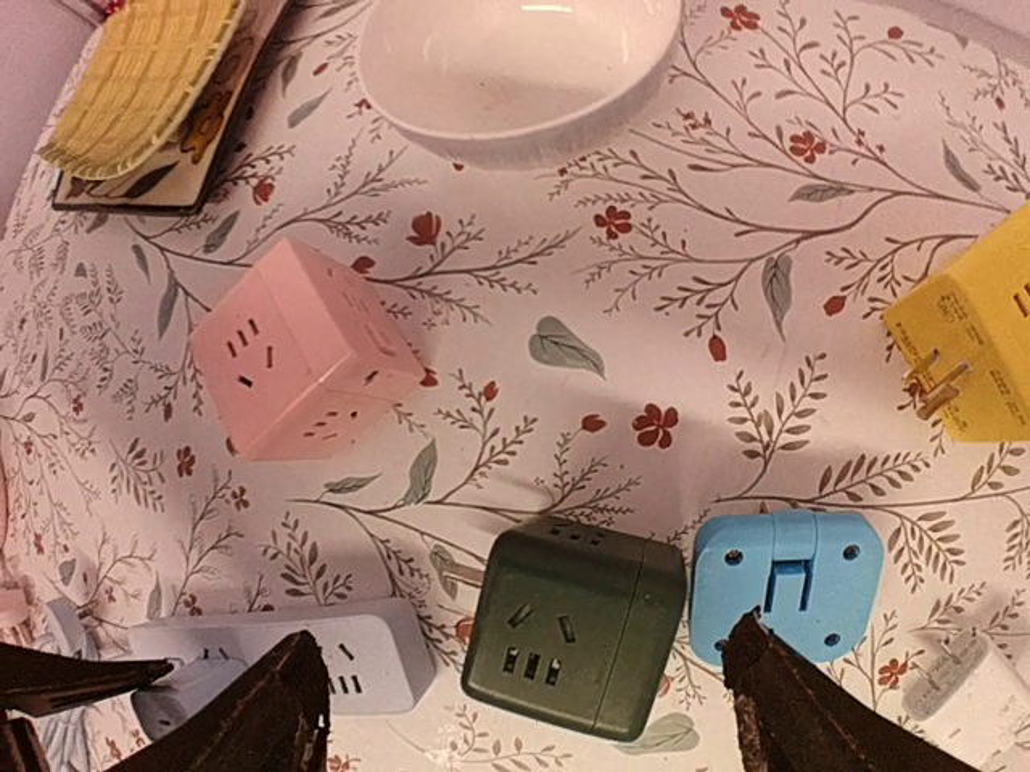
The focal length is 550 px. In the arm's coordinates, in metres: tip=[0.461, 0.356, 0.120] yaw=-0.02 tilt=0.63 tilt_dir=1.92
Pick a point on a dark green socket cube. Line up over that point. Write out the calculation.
Dark green socket cube: pixel (572, 629)
Spot straight below the gripper: (572, 598)
Gap right in the image ≈ 0.000 m
Gap up in the image ≈ -0.009 m
Image right, in the arm's axes = (cos(yaw), sin(yaw)) = (cos(-0.02), sin(-0.02)) = (1.000, -0.020)
Image up, in the arm's axes = (-sin(yaw), cos(yaw)) = (0.020, 1.000)
Move = gap right × image right + gap up × image up = 0.000 × (1.000, -0.020) + (-0.009) × (0.020, 1.000) = (0.000, -0.009) m
New position = tip + move = (0.461, 0.356) + (0.000, -0.009) = (0.461, 0.347) m
Length of the move = √(0.000² + (-0.009)²) = 0.009 m
Already lined up (within 0.02 m)? 0.009 < 0.02, so yes
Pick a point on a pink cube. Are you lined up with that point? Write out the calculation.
Pink cube: pixel (306, 349)
Spot straight below the gripper: (572, 598)
Gap right in the image ≈ -0.083 m
Gap up in the image ≈ 0.075 m
Image right, in the arm's axes = (cos(yaw), sin(yaw)) = (cos(-0.02), sin(-0.02)) = (1.000, -0.020)
Image up, in the arm's axes = (-sin(yaw), cos(yaw)) = (0.020, 1.000)
Move = gap right × image right + gap up × image up = -0.083 × (1.000, -0.020) + 0.075 × (0.020, 1.000) = (-0.082, 0.077) m
New position = tip + move = (0.461, 0.356) + (-0.082, 0.077) = (0.379, 0.433) m
Length of the move = √((-0.082)² + 0.077²) = 0.112 m
Lined up (within 0.02 m)? 0.112 ≥ 0.02, so no
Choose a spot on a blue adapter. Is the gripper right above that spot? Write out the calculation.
Blue adapter: pixel (791, 583)
Spot straight below the gripper: (572, 598)
Gap right in the image ≈ 0.067 m
Gap up in the image ≈ -0.006 m (measured parallel to the ground, though from here the point appears above the landing spot)
Image right, in the arm's axes = (cos(yaw), sin(yaw)) = (cos(-0.02), sin(-0.02)) = (1.000, -0.020)
Image up, in the arm's axes = (-sin(yaw), cos(yaw)) = (0.020, 1.000)
Move = gap right × image right + gap up × image up = 0.067 × (1.000, -0.020) + (-0.006) × (0.020, 1.000) = (0.067, -0.007) m
New position = tip + move = (0.461, 0.356) + (0.067, -0.007) = (0.528, 0.349) m
Length of the move = √(0.067² + (-0.007)²) = 0.067 m
Lined up (within 0.02 m)? 0.067 ≥ 0.02, so no
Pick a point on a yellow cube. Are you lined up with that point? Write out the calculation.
Yellow cube: pixel (972, 348)
Spot straight below the gripper: (572, 598)
Gap right in the image ≈ 0.127 m
Gap up in the image ≈ 0.063 m
Image right, in the arm's axes = (cos(yaw), sin(yaw)) = (cos(-0.02), sin(-0.02)) = (1.000, -0.020)
Image up, in the arm's axes = (-sin(yaw), cos(yaw)) = (0.020, 1.000)
Move = gap right × image right + gap up × image up = 0.127 × (1.000, -0.020) + 0.063 × (0.020, 1.000) = (0.128, 0.060) m
New position = tip + move = (0.461, 0.356) + (0.128, 0.060) = (0.589, 0.416) m
Length of the move = √(0.128² + 0.060²) = 0.141 m
Lined up (within 0.02 m)? 0.141 ≥ 0.02, so no
